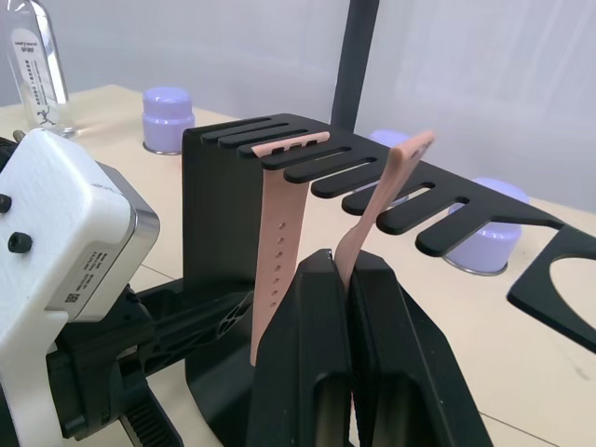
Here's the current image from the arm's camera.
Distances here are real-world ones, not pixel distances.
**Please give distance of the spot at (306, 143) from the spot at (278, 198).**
Approx. 2.1 centimeters.

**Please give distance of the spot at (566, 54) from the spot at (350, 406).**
Approx. 68.8 centimeters.

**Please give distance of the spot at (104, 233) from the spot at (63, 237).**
Approx. 0.9 centimeters.

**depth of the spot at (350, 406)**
Approx. 6.1 centimeters.

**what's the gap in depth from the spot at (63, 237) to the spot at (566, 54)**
Approx. 45.6 centimeters.

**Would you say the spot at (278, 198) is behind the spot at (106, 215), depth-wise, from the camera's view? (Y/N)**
Y.

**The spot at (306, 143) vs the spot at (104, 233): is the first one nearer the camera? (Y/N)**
N.

